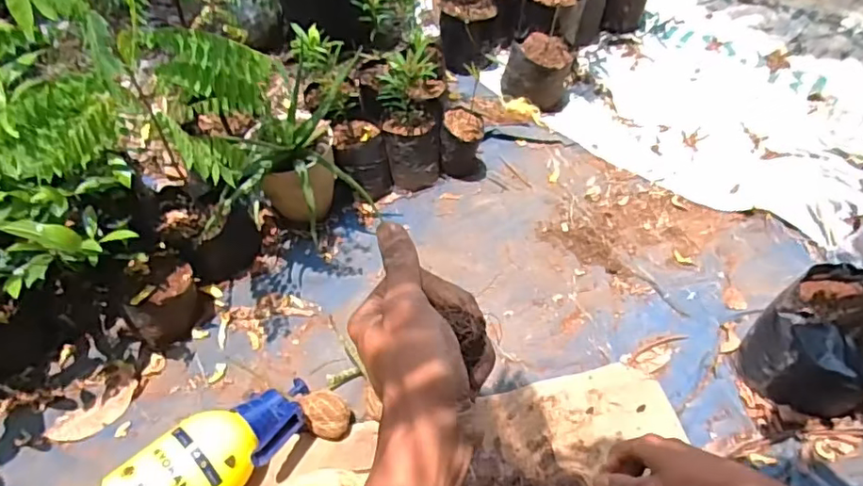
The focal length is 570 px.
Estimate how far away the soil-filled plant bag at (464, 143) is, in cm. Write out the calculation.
Edge pixels: (462, 106), (462, 179)
Physical size ≈ 16.3 cm
Apparent size = 179 - 106 = 73 px
Depth = focal length × physical size / apparent size = 570 × 16.3 / 73 = 127.3 cm
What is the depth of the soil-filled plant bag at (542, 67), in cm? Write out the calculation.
Edge pixels: (557, 36), (534, 105)
Physical size ≈ 18.5 cm
Apparent size = √((557 - 534)² + (105 - 36)²) = 73 px
Depth = focal length × physical size / apparent size = 570 × 18.5 / 73 = 144.5 cm
